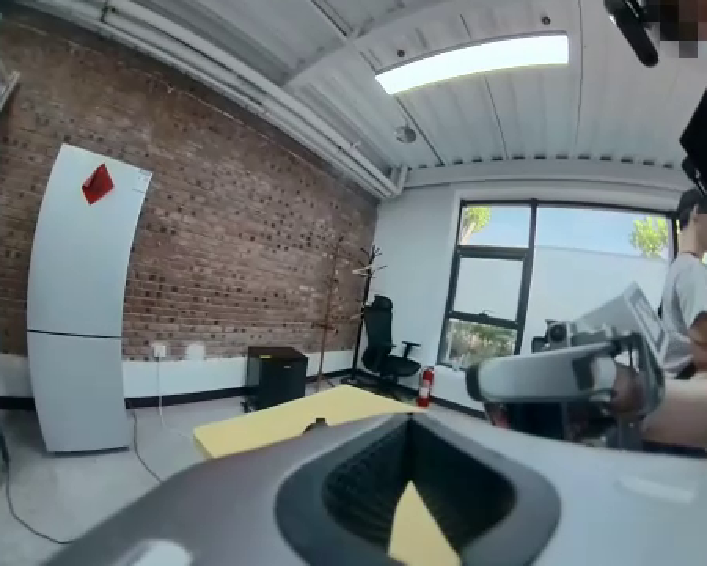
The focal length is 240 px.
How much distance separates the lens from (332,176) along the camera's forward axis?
269.2 centimetres

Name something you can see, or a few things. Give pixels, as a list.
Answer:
- tall white cabinet (85, 302)

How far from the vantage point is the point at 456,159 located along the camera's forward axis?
247.6cm

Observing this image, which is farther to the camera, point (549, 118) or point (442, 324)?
point (442, 324)

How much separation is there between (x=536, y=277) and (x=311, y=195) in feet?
8.55

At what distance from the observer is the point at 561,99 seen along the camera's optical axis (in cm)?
113.9

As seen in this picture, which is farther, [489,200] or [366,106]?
[489,200]

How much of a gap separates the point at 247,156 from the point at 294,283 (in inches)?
50.41

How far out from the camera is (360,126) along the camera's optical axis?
2.36 meters

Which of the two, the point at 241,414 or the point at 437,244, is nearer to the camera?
the point at 241,414

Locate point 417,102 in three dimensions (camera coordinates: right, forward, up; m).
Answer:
(0.502, 1.818, 1.650)

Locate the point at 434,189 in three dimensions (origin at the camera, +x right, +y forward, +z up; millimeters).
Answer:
(1009, 2838, 1233)

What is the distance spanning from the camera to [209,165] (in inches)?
68.72

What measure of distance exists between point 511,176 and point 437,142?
89.9 centimetres

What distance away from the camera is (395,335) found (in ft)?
9.43

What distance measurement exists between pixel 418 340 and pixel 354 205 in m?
1.88

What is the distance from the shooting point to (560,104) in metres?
1.19

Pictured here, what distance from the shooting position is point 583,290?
1.71 meters
